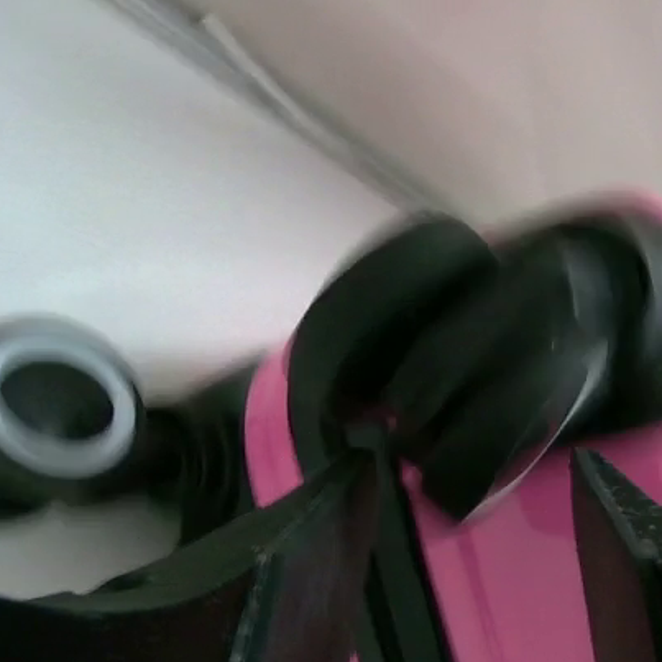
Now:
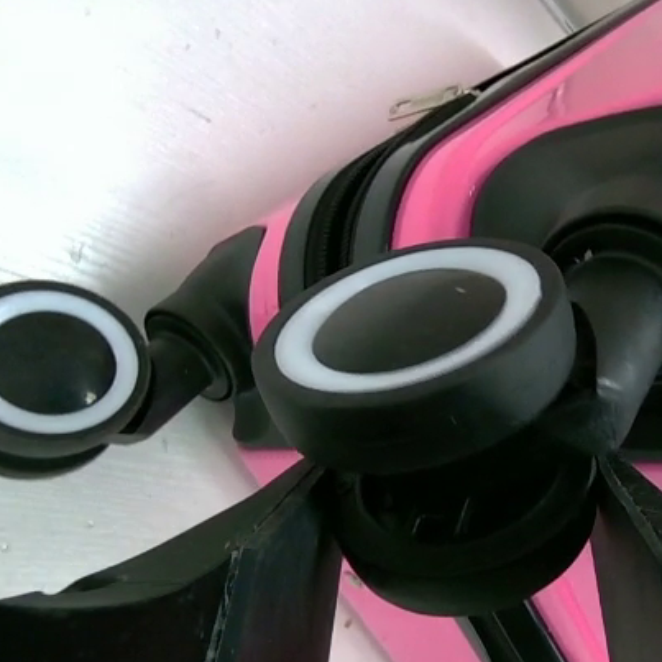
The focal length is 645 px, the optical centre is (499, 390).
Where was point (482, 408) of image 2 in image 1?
moved
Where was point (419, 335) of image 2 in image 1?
moved
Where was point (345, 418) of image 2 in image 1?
moved
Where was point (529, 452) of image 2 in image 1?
moved
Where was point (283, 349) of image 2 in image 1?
moved
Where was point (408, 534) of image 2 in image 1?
moved
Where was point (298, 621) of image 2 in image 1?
on the gripper
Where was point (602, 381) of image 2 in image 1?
moved
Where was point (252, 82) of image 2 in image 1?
out of view
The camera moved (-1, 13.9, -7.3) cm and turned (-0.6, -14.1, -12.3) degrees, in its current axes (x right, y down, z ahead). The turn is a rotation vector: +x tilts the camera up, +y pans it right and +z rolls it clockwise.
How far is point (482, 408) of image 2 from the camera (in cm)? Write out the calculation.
Match in image 1: it moved, so can't triangulate
Depth by eye ≈ 10.0 cm
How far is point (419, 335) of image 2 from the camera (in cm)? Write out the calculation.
Match in image 1: it moved, so can't triangulate
Depth by eye ≈ 10.8 cm
